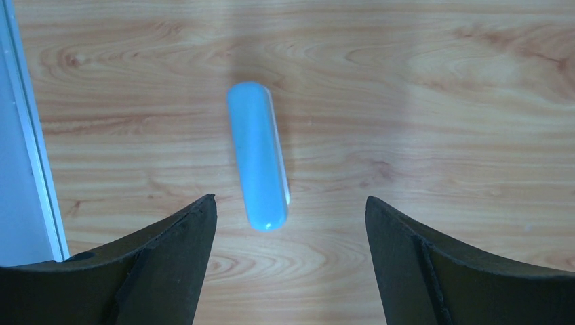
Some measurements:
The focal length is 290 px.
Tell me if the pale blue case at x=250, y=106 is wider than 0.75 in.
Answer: Yep.
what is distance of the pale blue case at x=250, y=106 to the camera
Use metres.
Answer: Roughly 0.197 m.
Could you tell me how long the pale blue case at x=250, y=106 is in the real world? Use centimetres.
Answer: 10.2 cm or so.
